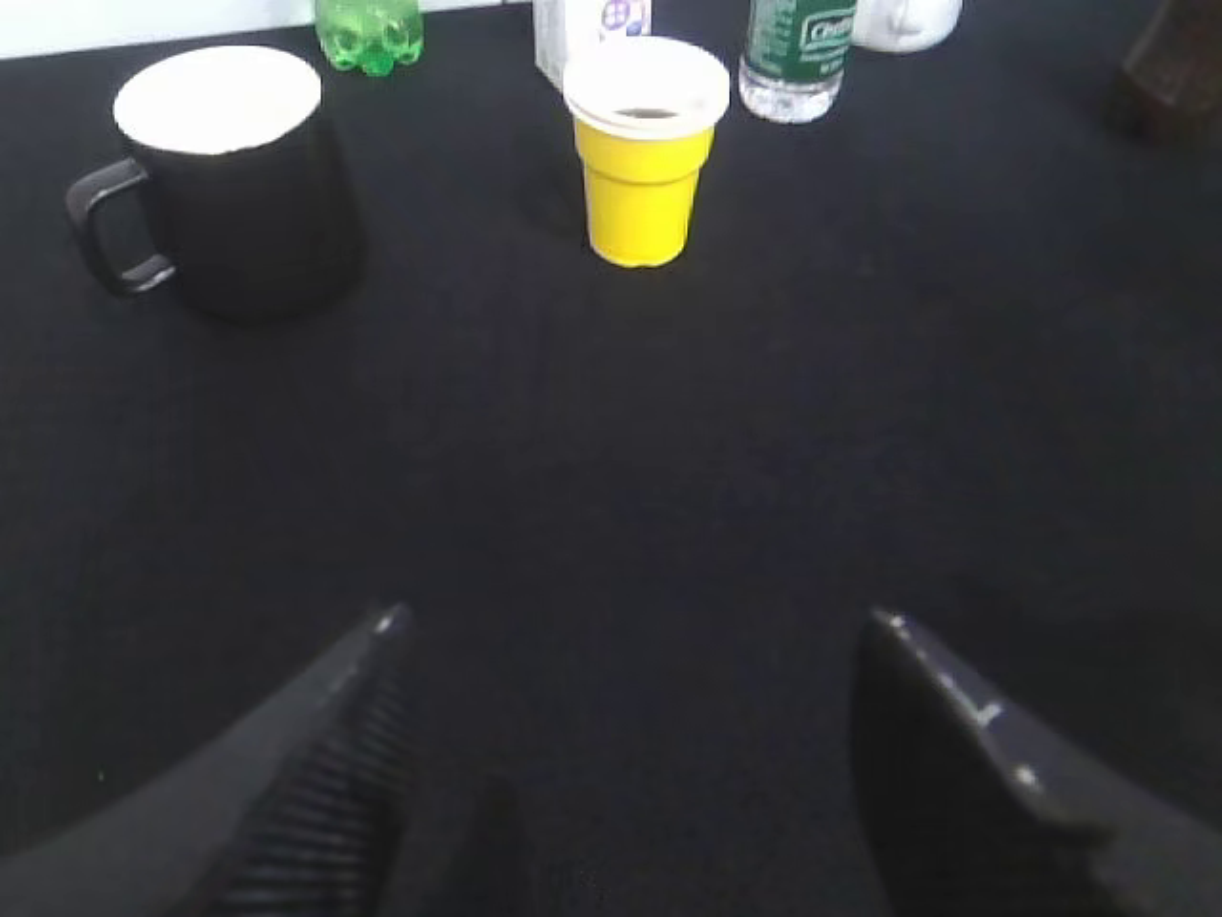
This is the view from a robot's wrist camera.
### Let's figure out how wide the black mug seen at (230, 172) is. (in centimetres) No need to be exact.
10 cm

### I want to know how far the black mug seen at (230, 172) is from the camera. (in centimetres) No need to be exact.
37 cm

